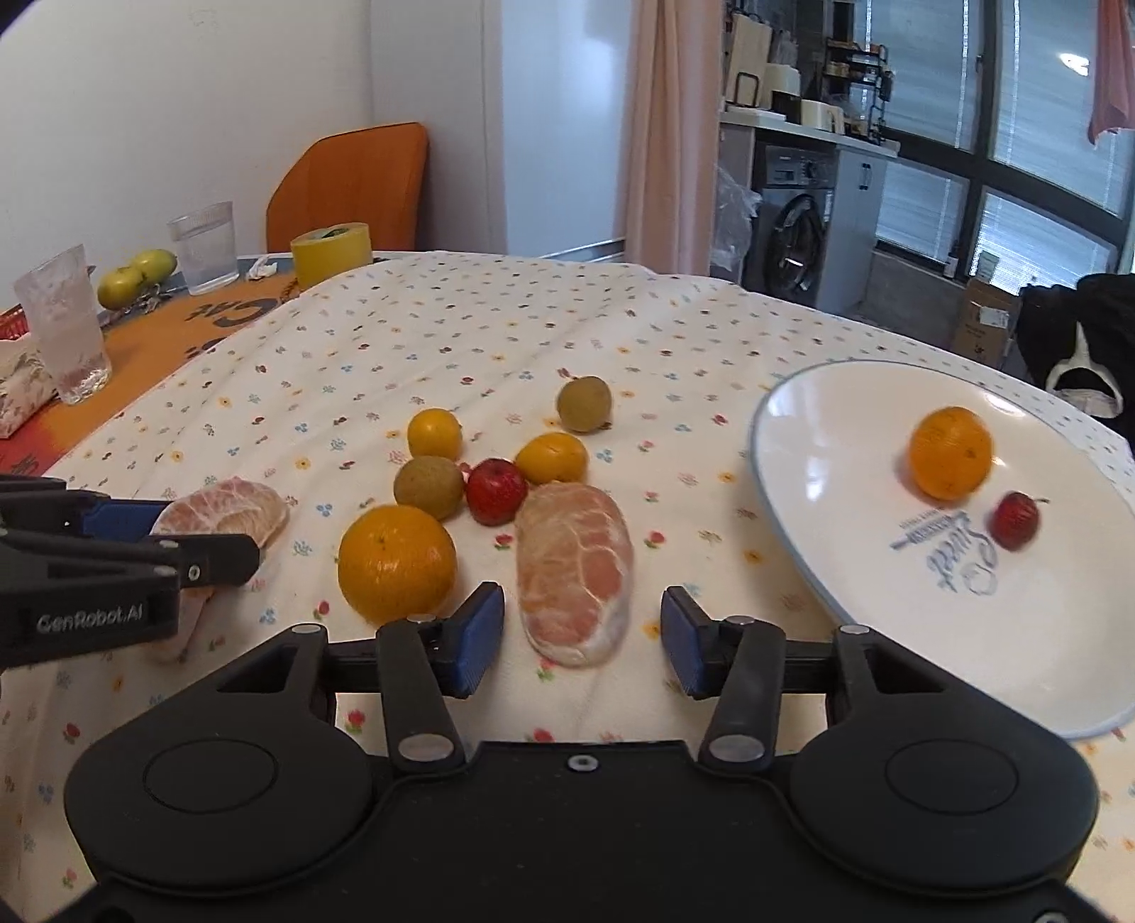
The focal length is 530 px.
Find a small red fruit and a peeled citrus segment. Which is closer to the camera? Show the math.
Small red fruit: at (494, 488), depth ≈ 19.2 cm
Peeled citrus segment: at (573, 543), depth ≈ 15.1 cm
Depths: 15.1 < 19.2
Closer to the camera: peeled citrus segment
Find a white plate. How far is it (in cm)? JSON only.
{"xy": [814, 434], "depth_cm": 21.2}
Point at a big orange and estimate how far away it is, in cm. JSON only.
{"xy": [396, 552], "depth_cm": 14.9}
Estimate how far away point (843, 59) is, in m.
1.741
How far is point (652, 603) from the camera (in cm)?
17.1
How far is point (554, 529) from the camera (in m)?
0.159
